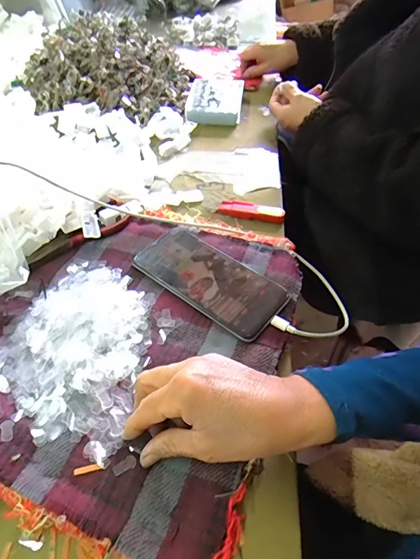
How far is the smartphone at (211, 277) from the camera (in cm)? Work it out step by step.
Edges: (154, 242), (271, 320)
Actual span across the view ~ 14.8 cm
Span in the image = sqrt((271 - 154)**2 + (320 - 242)**2) = 141 px
Focal length ~ 400 px
Depth = focal length * actual span / span in the image = 400 * 14.8 / 141 = 42.0 cm
